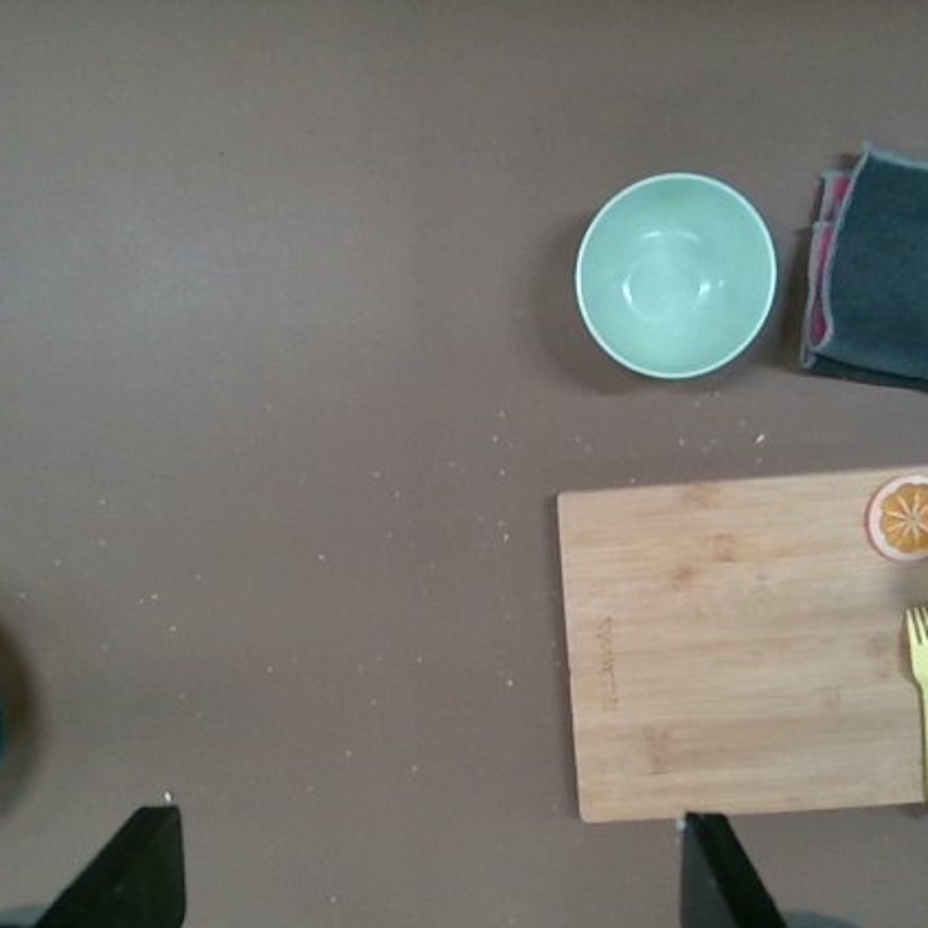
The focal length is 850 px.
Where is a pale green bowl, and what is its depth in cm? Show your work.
Position in the image: (674, 277)
Endpoints: (676, 174), (676, 378)
Size in the image = 378 − 174 = 204 px
Real size ≈ 12.1 cm
Distance = focal length × real size ÷ size in the image = 850 × 12.1 ÷ 204 = 50.4 cm
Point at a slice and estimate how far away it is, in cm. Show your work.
Position in the image: (913, 510)
Endpoints: (911, 474), (911, 560)
Size in the image = 560 − 474 = 86 px
Real size ≈ 5.7 cm
Distance = focal length × real size ÷ size in the image = 850 × 5.7 ÷ 86 = 56.3 cm
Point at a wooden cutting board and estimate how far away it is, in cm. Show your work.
Position in the image: (742, 683)
Endpoints: (805, 476), (827, 806)
Size in the image = √((827 − 805)² + (806 − 476)²) = 331 px
Real size ≈ 23.6 cm
Distance = focal length × real size ÷ size in the image = 850 × 23.6 ÷ 331 = 60.6 cm
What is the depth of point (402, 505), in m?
0.593
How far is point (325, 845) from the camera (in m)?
0.636
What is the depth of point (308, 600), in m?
0.606
